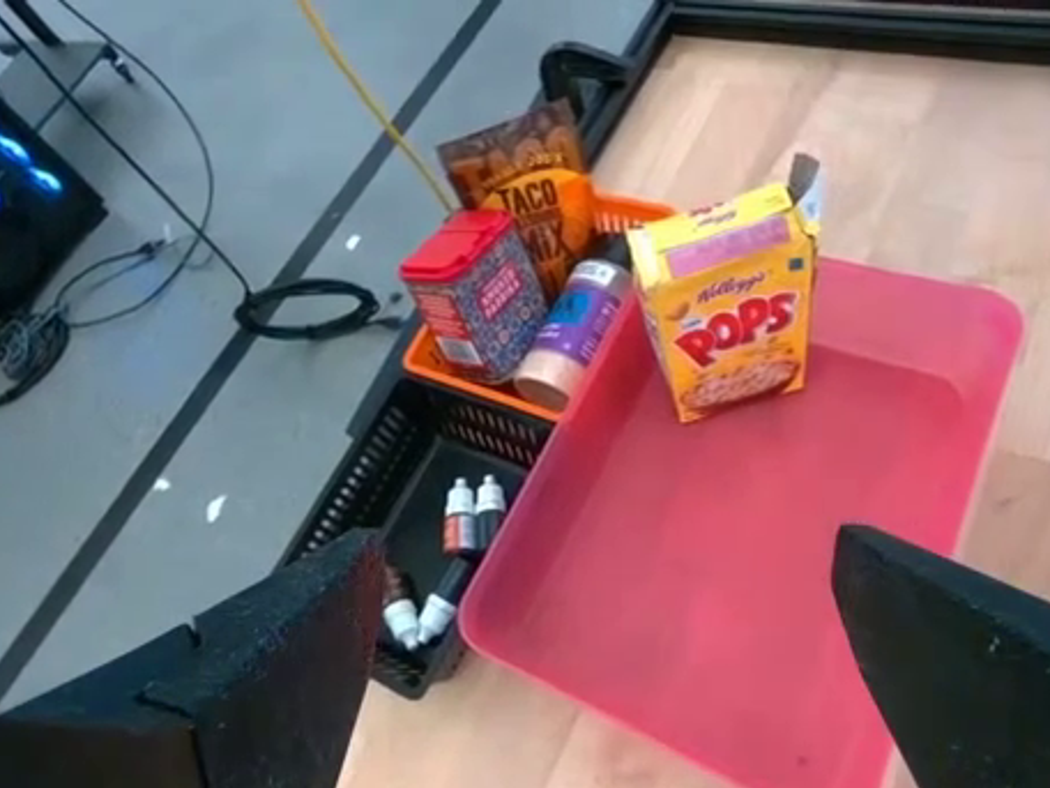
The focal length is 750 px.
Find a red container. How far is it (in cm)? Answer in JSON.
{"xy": [468, 275], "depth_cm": 40.3}
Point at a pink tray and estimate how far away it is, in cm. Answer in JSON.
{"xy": [652, 600], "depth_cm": 38.9}
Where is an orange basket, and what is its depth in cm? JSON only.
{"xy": [422, 353], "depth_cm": 44.0}
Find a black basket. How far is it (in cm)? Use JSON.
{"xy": [443, 436], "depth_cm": 46.3}
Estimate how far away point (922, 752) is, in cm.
8.6
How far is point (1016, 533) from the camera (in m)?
0.356
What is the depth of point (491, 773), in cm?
37.0
